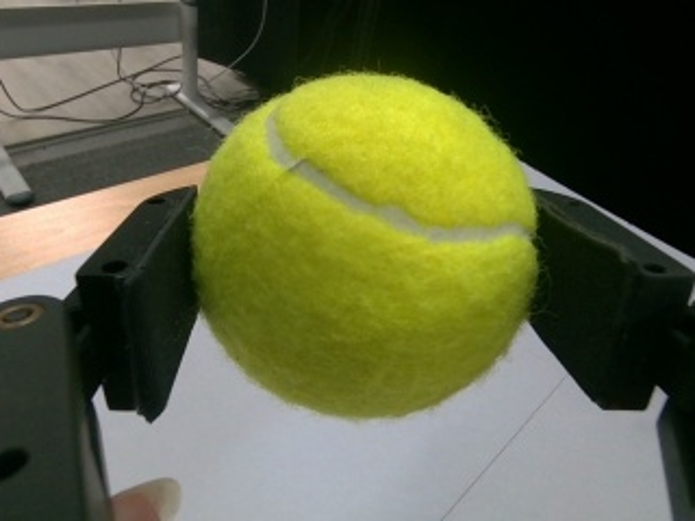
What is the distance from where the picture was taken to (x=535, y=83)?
1060 mm

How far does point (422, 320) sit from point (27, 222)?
42.6 centimetres

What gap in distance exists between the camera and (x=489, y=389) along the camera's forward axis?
335mm

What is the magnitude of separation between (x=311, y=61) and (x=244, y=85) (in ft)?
1.996

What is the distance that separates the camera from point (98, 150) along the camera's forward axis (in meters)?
1.631

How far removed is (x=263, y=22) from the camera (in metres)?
1.854

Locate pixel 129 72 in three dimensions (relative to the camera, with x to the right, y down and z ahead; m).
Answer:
(-1.015, -0.874, 2.127)

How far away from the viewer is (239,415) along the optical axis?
0.276 meters

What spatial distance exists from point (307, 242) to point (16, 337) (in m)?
0.045

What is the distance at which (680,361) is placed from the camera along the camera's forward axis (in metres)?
0.076

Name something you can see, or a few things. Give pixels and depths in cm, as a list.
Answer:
- ball (365, 244): 7.5 cm

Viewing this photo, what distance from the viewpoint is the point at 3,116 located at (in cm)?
164.5

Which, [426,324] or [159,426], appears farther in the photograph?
[159,426]

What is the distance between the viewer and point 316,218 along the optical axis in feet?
0.248

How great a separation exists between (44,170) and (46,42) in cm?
39.6

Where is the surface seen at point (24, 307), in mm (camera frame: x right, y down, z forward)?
(-52, 8, 73)

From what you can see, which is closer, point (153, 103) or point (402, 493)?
point (402, 493)

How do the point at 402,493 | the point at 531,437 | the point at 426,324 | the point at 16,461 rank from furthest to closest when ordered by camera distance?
1. the point at 531,437
2. the point at 402,493
3. the point at 426,324
4. the point at 16,461
